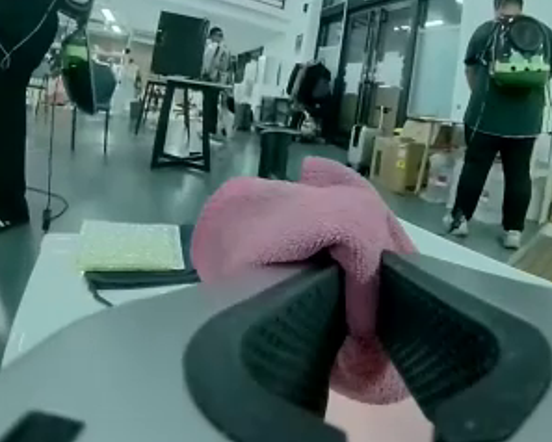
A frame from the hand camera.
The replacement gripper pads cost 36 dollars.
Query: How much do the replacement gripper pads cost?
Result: 36 dollars
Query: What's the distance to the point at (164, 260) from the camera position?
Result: Roughly 1.2 ft
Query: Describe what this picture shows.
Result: A gripper with black jaws holds a pink cloth over a white table, with people, furniture and cardboard boxes in a large room behind it.
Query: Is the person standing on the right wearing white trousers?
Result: No, that person's trousers are dark.
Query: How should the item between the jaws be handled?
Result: Keep a gentle but steady grip on it, since it is soft and could slip or drag across the table.
